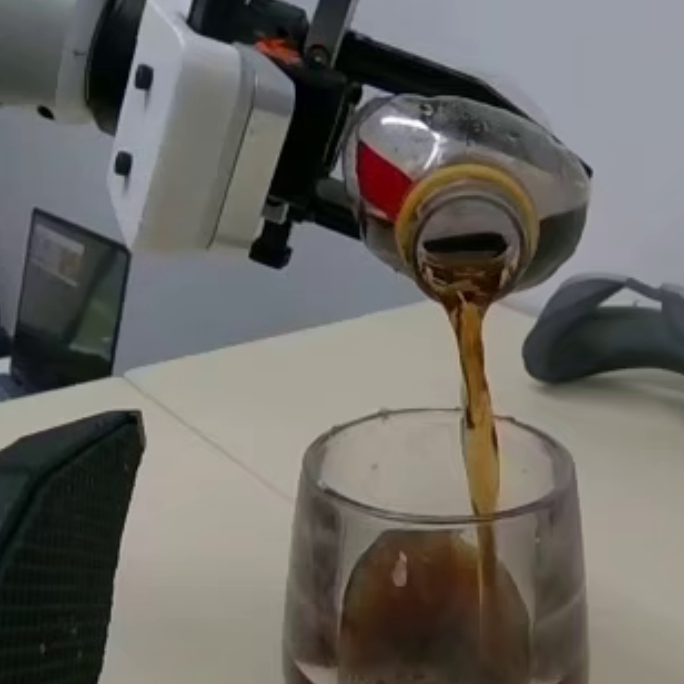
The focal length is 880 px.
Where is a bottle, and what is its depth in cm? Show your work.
Pixel: (451, 176)
Edge pixels: (351, 196), (587, 196)
Size in the image = 587 - 351 = 236 px
Physical size ≈ 5.6 cm
Depth = focal length · physical size / size in the image = 880 · 5.6 / 236 = 20.9 cm
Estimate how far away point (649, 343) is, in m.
0.638
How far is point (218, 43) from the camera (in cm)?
17.4
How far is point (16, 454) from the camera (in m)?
0.082
